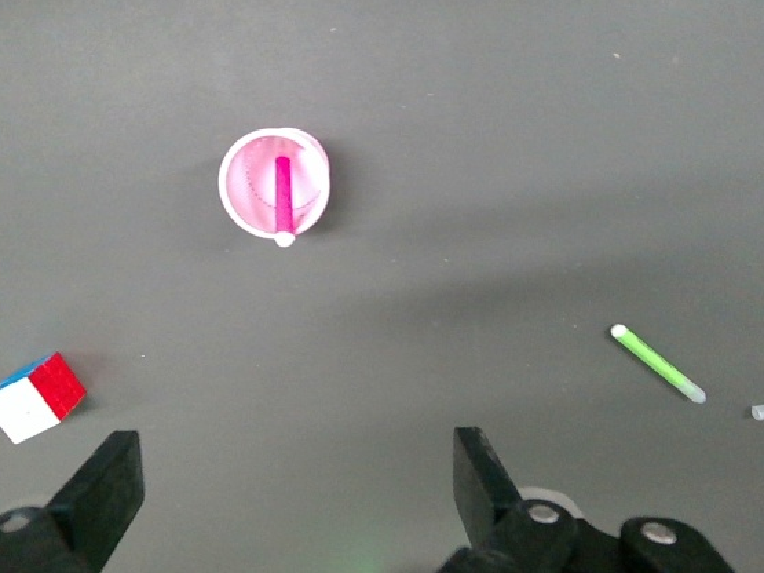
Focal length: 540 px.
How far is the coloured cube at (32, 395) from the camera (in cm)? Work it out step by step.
Real size ≈ 6.8 cm
Edge pixels: (16, 372), (53, 425)
Apparent size = √((53 - 16)² + (425 - 372)²) = 65 px
Distance = focal length · real size / apparent size = 540 · 6.8 / 65 = 56.5 cm
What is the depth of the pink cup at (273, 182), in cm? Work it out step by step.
Real size ≈ 9.3 cm
Edge pixels: (253, 233), (296, 130)
Apparent size = √((296 - 253)² + (233 - 130)²) = 112 px
Distance = focal length · real size / apparent size = 540 · 9.3 / 112 = 44.8 cm
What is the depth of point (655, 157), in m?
0.514
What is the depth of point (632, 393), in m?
0.585
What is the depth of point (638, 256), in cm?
54.2
